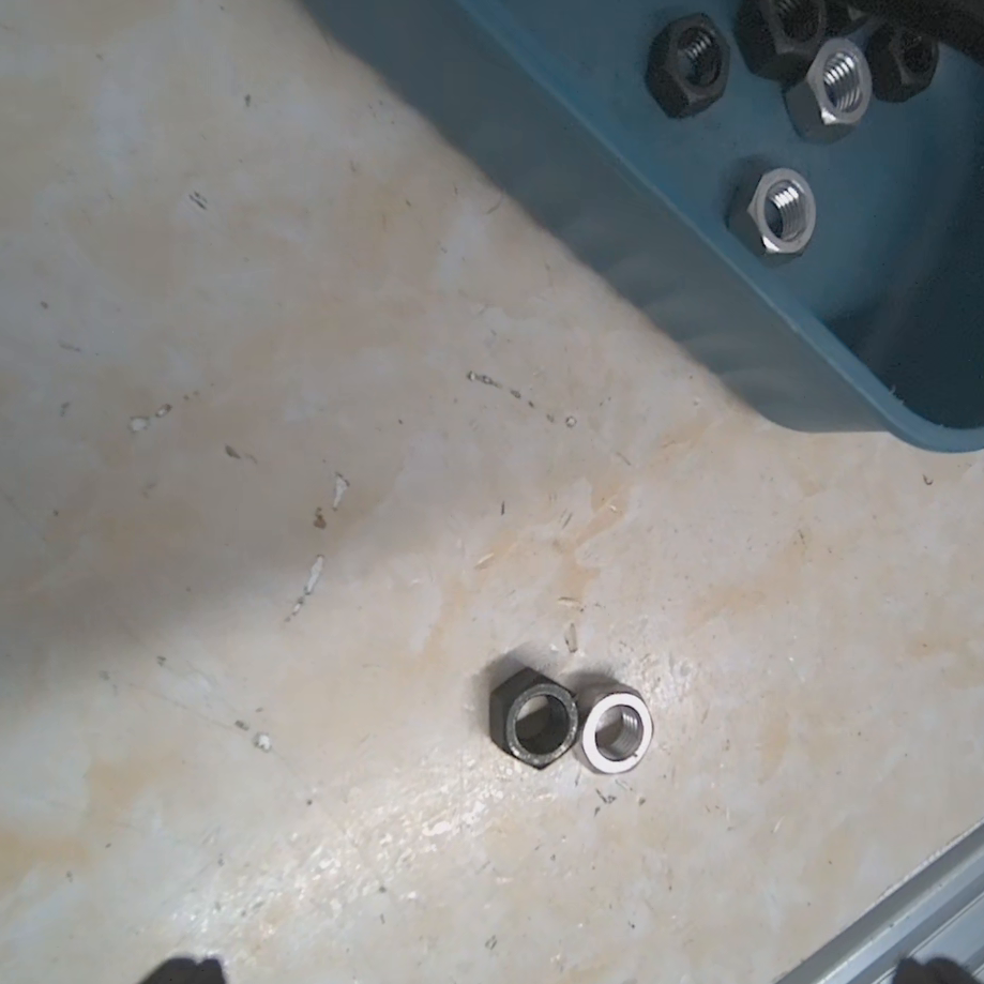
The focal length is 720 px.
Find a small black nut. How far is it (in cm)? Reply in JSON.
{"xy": [780, 31], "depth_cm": 21.1}
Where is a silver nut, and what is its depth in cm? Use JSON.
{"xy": [829, 97], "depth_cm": 23.2}
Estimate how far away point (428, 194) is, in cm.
19.2
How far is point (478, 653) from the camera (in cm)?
20.9
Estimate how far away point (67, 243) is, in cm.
16.2
